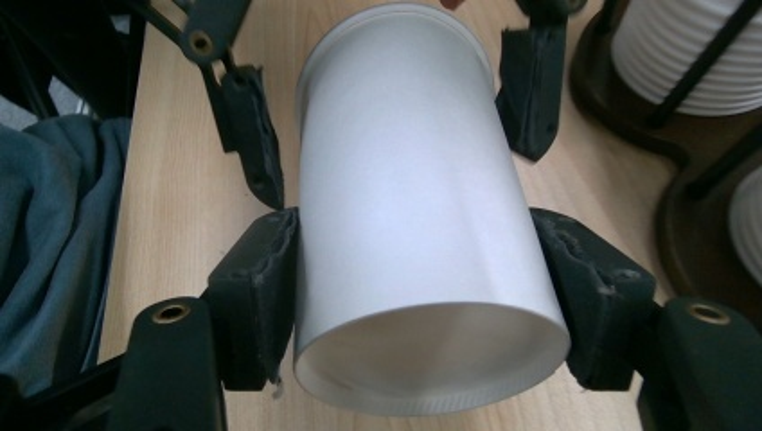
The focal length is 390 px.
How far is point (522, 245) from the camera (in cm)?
7.1
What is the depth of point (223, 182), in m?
0.219
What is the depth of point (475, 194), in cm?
7.3
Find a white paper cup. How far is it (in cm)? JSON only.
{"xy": [432, 334], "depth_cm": 6.8}
